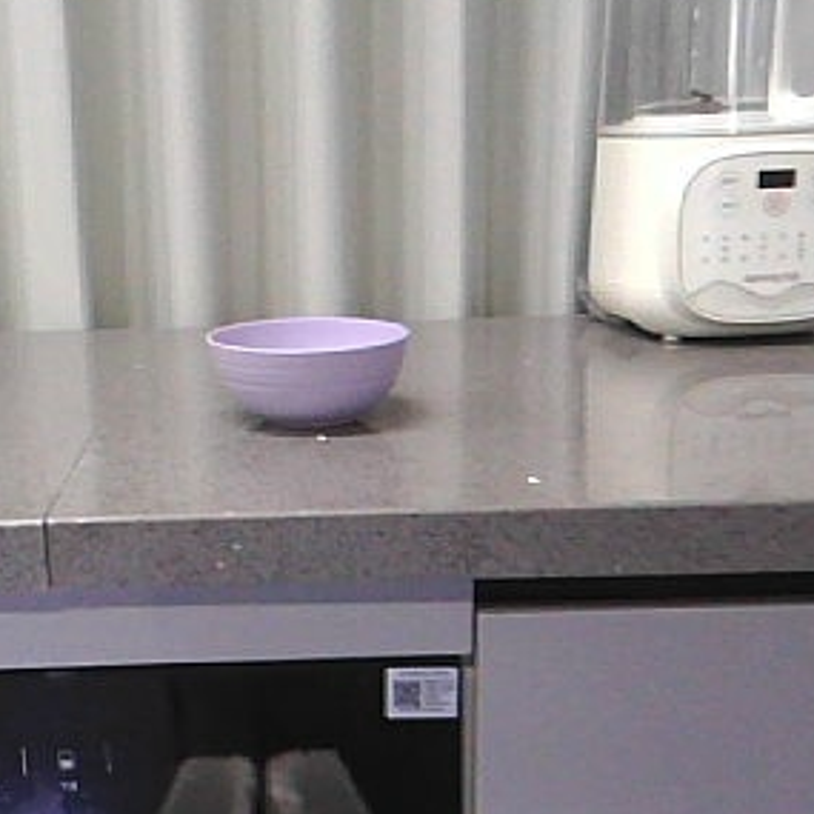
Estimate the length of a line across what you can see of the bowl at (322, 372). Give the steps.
Real span ~ 11.5 cm
Edges: (218, 372), (398, 372)
Apparent span = 398 - 218 = 180 px
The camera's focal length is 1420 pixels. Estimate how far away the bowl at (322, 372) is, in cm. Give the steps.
Distance from the camera = focal length * real span / apparent span = 1420 * 11.5 / 180 = 90.7 cm
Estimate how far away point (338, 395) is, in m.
0.89
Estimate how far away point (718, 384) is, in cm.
101.5
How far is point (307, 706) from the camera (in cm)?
78.9
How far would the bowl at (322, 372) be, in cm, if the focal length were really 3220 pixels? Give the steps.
Distance from the camera = focal length * real span / apparent span = 3220 * 11.5 / 180 = 205.7 cm
